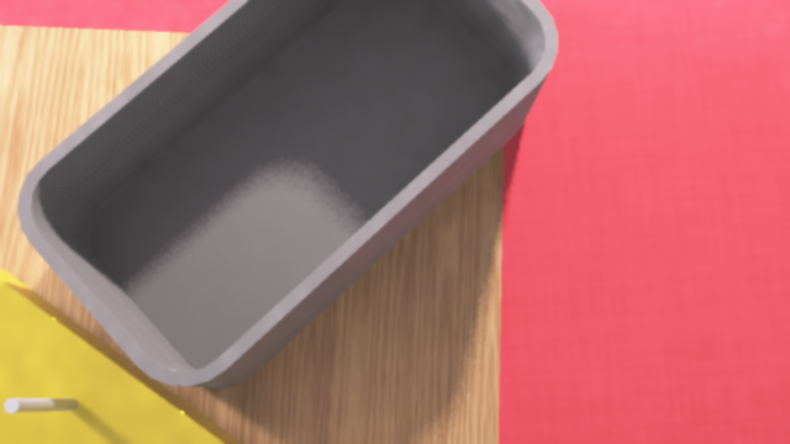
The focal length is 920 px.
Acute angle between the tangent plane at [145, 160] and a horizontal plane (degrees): 90
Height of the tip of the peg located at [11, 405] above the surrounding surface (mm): 61
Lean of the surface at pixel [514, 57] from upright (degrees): 0
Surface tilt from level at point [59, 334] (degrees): 1
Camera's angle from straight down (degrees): 11
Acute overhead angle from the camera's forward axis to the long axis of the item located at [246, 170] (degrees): 44
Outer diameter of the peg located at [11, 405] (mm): 5
